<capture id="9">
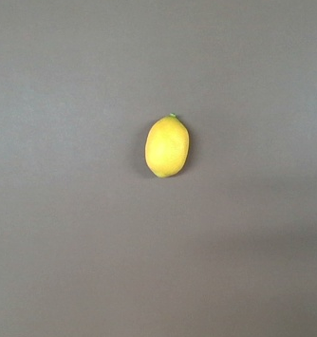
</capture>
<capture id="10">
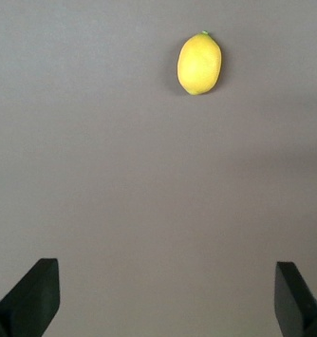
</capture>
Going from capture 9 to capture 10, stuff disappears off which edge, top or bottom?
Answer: top
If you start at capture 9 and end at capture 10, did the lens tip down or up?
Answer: down
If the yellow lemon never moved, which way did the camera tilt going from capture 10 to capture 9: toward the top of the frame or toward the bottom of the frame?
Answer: toward the top of the frame
